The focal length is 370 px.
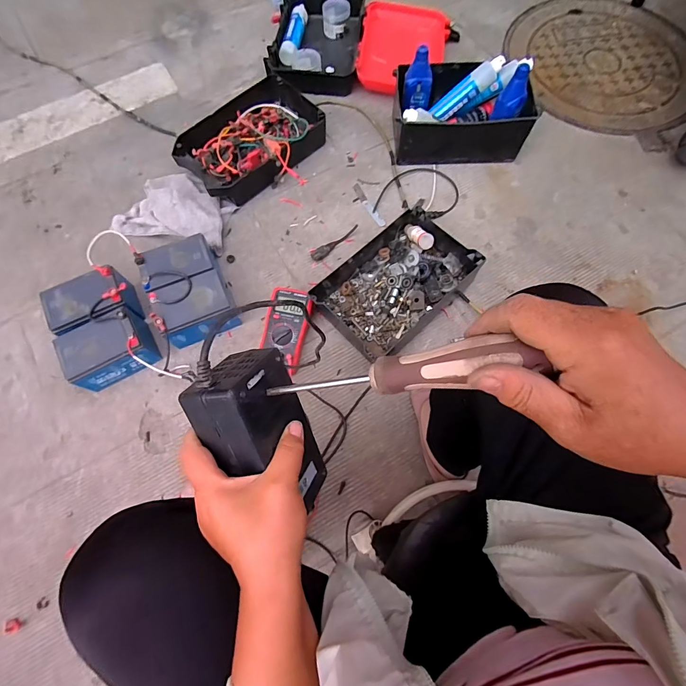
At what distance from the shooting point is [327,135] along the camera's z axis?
1.021 meters

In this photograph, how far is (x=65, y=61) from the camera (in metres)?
1.138

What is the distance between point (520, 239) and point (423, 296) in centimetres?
30.9

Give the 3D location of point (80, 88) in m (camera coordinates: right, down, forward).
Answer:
(-0.788, -0.764, 1.111)

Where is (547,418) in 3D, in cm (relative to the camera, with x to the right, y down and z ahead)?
(10.8, 4.0, 19.5)

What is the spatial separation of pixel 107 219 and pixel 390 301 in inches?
29.28

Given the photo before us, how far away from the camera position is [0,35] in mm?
1172

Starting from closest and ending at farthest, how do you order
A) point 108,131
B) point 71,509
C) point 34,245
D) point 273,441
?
point 273,441, point 71,509, point 34,245, point 108,131

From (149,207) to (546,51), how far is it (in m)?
1.251

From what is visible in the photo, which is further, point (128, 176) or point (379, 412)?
point (128, 176)

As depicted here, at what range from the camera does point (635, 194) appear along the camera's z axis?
929mm

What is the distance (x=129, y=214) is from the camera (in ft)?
3.023

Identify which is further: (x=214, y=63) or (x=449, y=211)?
(x=214, y=63)

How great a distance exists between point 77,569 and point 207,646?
12.0cm

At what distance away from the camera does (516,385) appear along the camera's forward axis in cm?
19.6

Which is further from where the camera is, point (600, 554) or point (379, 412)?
point (379, 412)

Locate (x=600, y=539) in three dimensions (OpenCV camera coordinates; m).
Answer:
(0.232, 0.177, 0.333)

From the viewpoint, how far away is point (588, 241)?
2.960 feet

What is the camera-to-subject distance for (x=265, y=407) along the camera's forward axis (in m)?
0.304

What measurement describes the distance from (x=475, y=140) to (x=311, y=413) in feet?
2.584

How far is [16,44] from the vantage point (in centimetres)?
116.1

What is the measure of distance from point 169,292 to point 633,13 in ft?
5.422

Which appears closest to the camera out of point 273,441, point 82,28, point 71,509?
point 273,441
